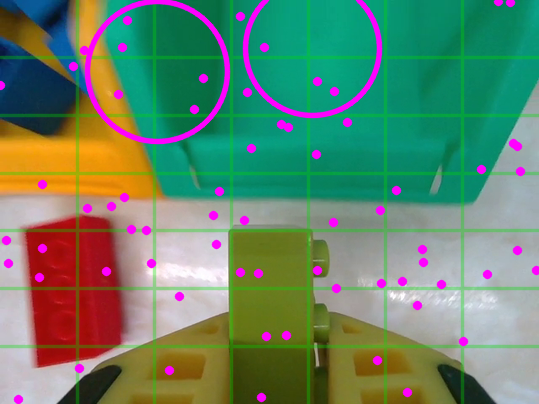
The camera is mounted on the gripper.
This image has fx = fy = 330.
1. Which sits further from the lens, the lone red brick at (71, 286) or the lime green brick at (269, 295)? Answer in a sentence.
Comparing how far the lime green brick at (269, 295) and the lone red brick at (71, 286) are from the camera, the farther is the lone red brick.
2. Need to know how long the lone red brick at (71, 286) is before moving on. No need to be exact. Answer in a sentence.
At full length, the lone red brick at (71, 286) measures close to 6 centimetres.
